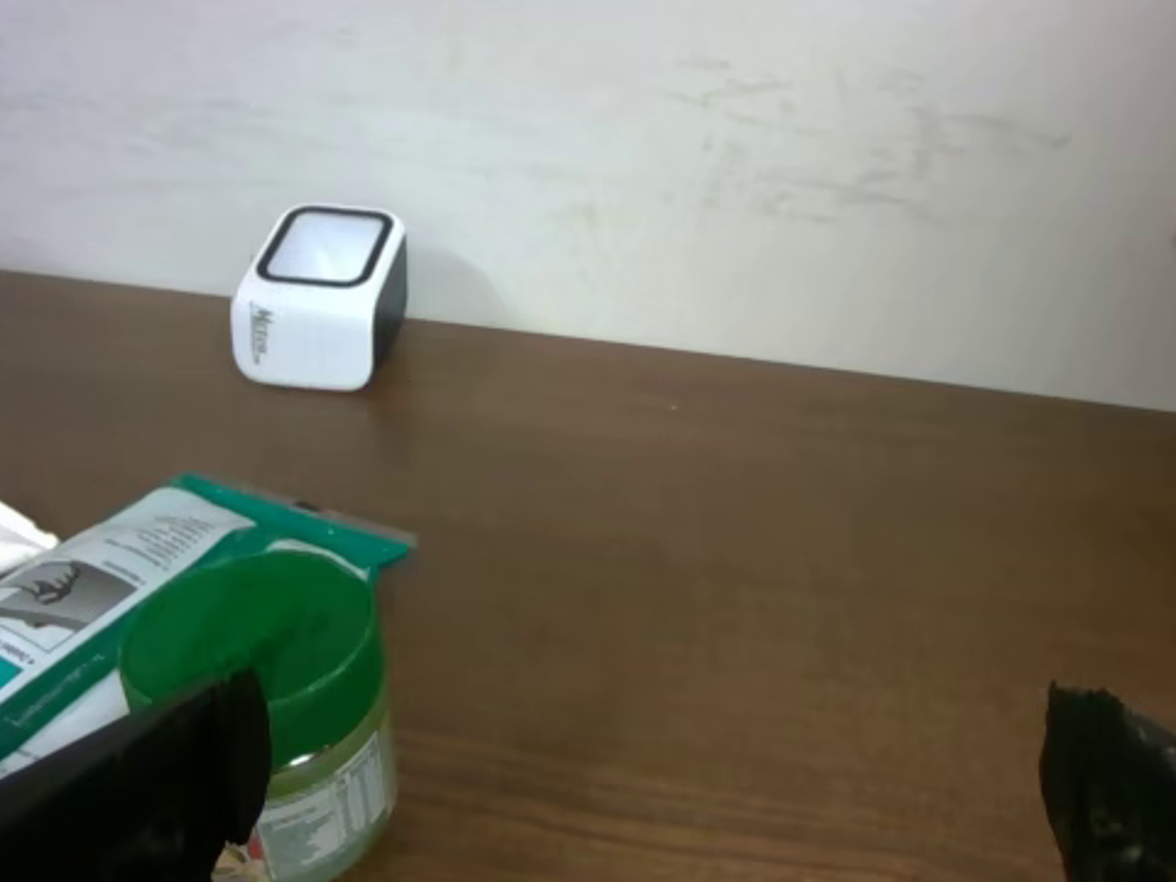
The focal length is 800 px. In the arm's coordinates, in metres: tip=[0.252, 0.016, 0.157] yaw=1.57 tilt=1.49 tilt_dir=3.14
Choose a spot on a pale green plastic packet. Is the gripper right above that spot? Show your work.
Pale green plastic packet: pixel (13, 657)
Where the gripper would land: below the image
Error right in the image ≈ -0.212 m
Error up in the image ≈ 0.139 m
Image right, in the arm's axes = (cos(yaw), sin(yaw)) = (cos(1.57), sin(1.57)) = (0.001, 1.000)
Image up, in the arm's axes = (-sin(yaw), cos(yaw)) = (-1.000, 0.001)
Move = error right × image right + error up × image up = -0.212 × (0.001, 1.000) + 0.139 × (-1.000, 0.001) = (-0.139, -0.212) m
New position = tip + move = (0.252, 0.016) + (-0.139, -0.212) = (0.113, -0.196) m
Length of the move = √((-0.139)² + (-0.212)²) = 0.254 m
Lined up (within 0.02 m)? 0.254 ≥ 0.02, so no
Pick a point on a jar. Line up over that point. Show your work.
Jar: pixel (268, 613)
Where the gripper would land: below the image
Error right in the image ≈ -0.099 m
Error up in the image ≈ 0.105 m
Image right, in the arm's axes = (cos(yaw), sin(yaw)) = (cos(1.57), sin(1.57)) = (0.001, 1.000)
Image up, in the arm's axes = (-sin(yaw), cos(yaw)) = (-1.000, 0.001)
Move = error right × image right + error up × image up = -0.099 × (0.001, 1.000) + 0.105 × (-1.000, 0.001) = (-0.105, -0.099) m
New position = tip + move = (0.252, 0.016) + (-0.105, -0.099) = (0.147, -0.083) m
Length of the move = √((-0.105)² + (-0.099)²) = 0.144 m
Lined up before moving (within 0.02 m)? 0.144 ≥ 0.02, so no
